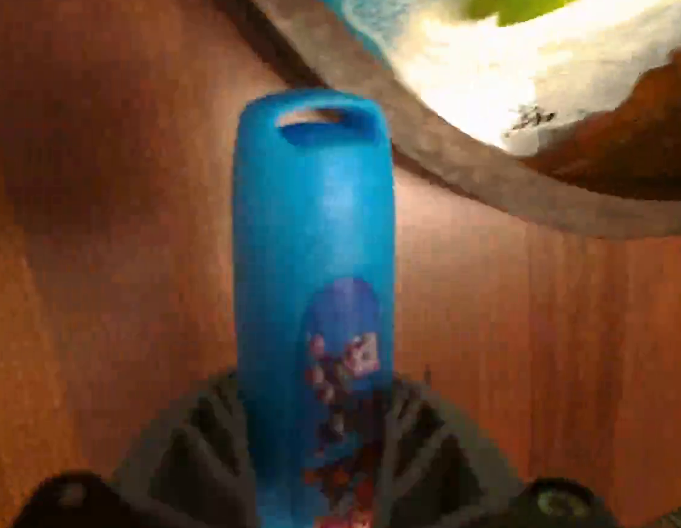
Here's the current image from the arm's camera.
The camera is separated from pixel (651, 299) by 28.0 cm.
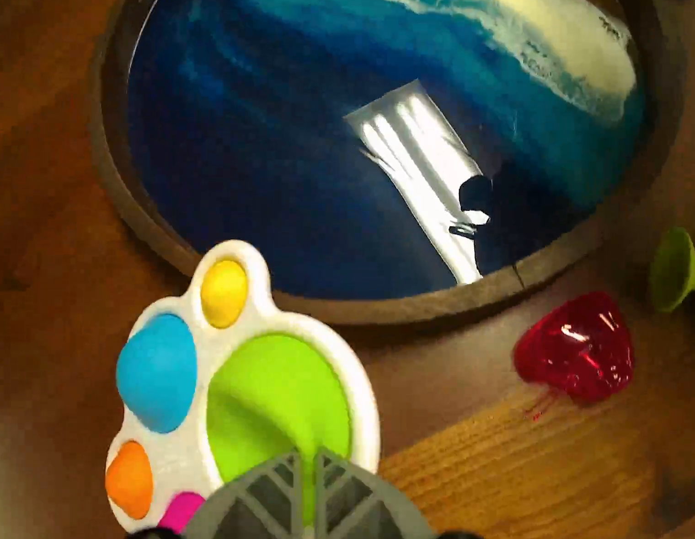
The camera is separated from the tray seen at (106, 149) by 31.1 cm.
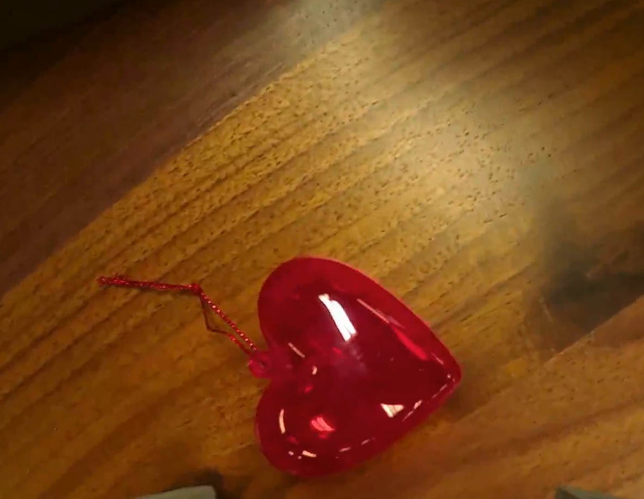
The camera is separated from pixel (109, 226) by 18.7 cm.
